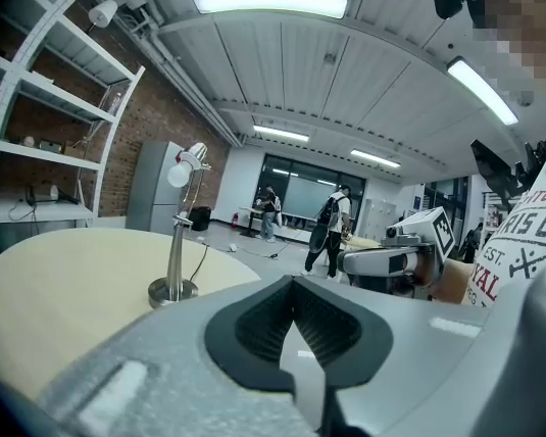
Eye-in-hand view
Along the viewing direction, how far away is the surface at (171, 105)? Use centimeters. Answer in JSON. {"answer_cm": 188.6}
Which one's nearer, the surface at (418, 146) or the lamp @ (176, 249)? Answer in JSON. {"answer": "lamp @ (176, 249)"}
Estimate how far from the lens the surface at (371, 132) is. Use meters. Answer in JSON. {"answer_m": 2.282}
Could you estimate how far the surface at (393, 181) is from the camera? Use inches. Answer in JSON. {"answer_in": 161.1}
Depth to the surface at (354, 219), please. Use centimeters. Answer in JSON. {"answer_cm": 462.3}
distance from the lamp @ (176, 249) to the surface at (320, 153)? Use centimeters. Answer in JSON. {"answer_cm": 469.6}
